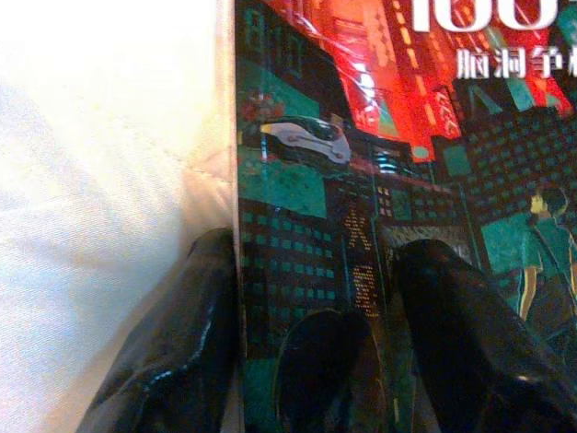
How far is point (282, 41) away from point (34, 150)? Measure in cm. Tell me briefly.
Looks like 6.5 cm.
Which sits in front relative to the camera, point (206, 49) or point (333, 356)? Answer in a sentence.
Point (333, 356) is nearer the lens.
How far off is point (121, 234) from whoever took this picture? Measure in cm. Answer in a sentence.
The camera is 8.3 cm from point (121, 234).
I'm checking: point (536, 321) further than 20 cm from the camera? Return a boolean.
False
